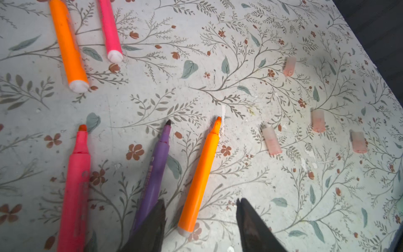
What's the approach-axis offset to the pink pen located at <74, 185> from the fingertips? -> 2.0 cm
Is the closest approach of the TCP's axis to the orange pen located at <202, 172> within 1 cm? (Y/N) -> N
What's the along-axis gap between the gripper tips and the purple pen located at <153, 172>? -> 4.0 cm
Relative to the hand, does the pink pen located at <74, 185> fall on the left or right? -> Left
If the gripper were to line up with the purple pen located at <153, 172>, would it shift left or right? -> Left
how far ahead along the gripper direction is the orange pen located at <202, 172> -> 5.2 cm
